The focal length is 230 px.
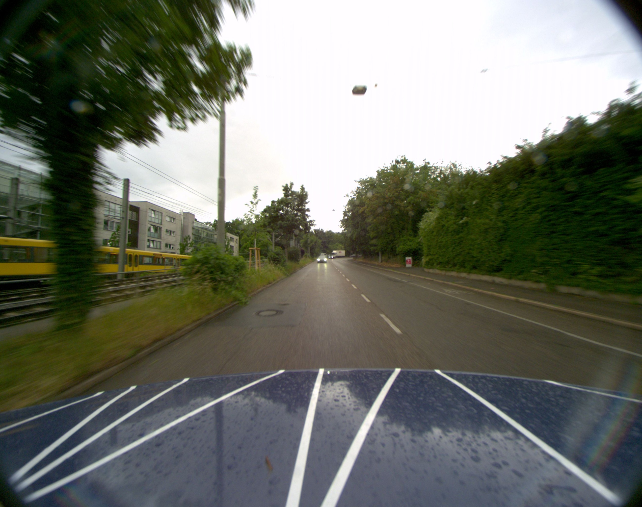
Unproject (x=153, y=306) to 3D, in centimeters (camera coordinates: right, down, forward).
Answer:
(-395, 117, 528)

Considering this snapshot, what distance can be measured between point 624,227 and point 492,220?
4.71m

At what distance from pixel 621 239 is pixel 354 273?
47.0 feet

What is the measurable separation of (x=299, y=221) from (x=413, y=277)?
1177cm

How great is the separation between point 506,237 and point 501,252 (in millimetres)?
690

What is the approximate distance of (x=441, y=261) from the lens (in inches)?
622

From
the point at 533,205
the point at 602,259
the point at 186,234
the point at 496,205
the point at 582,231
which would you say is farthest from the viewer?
the point at 186,234

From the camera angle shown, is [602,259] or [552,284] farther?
[552,284]

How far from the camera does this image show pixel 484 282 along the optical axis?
11740 millimetres

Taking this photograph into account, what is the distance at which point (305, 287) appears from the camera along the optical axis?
11753 mm

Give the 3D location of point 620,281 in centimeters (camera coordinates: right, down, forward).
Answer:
(881, 74, 667)

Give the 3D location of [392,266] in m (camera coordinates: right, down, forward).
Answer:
(8.66, 1.21, 27.69)

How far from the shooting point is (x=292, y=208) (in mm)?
22058

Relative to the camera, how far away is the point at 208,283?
6668 millimetres

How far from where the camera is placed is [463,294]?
31.0 feet

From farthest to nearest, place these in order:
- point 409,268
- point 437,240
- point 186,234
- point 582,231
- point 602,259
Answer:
point 186,234, point 409,268, point 437,240, point 582,231, point 602,259

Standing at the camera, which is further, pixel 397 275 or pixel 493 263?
pixel 397 275

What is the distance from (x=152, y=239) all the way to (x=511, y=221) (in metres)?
48.4

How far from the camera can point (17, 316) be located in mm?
7012

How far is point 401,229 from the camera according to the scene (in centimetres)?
2743

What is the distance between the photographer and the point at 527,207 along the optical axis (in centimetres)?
921

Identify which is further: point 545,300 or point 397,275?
point 397,275

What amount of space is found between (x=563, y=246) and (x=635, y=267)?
70.2 inches
